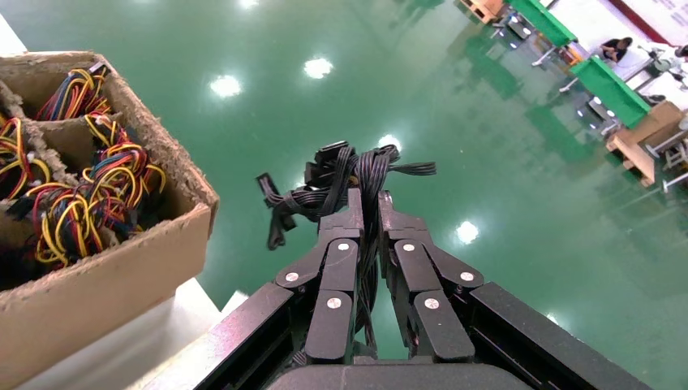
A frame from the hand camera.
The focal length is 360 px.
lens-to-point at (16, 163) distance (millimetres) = 345
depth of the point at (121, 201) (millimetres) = 365
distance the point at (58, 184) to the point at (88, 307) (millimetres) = 130
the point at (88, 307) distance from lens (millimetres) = 365
